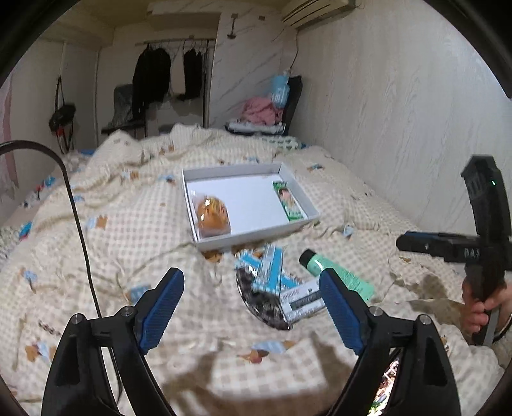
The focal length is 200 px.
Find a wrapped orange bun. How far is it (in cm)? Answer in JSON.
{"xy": [212, 216], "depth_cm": 34.8}
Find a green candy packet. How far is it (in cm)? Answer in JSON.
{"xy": [289, 204], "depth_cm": 45.6}
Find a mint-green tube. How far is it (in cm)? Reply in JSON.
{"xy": [348, 276], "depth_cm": 29.5}
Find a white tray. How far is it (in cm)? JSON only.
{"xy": [288, 229], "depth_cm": 39.6}
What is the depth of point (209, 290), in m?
0.275
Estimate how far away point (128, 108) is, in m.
1.648
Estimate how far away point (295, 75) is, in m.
1.309
